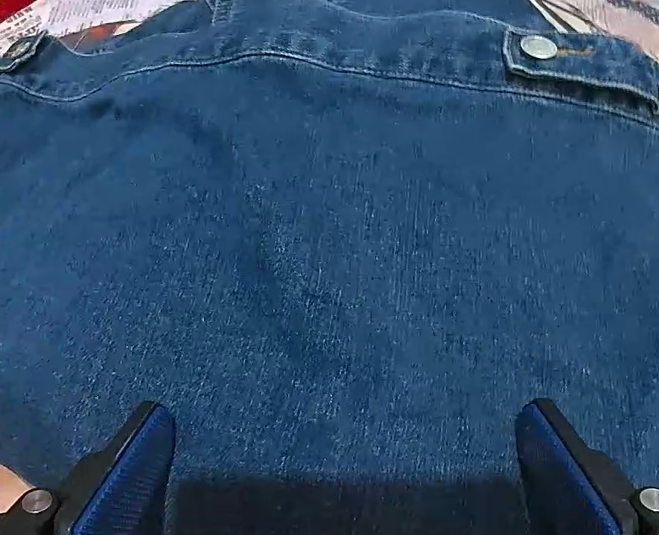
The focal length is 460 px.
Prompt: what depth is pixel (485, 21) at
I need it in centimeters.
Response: 17.7 centimeters from the camera.

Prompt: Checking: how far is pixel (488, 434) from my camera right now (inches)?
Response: That's 4.4 inches.

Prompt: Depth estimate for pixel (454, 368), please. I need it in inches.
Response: About 4.8 inches.

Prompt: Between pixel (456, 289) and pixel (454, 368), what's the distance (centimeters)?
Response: The distance is about 2.7 centimeters.

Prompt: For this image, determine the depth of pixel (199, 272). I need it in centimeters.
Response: Somewhere near 13.9 centimeters.

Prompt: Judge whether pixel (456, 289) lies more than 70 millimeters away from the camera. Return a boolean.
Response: True

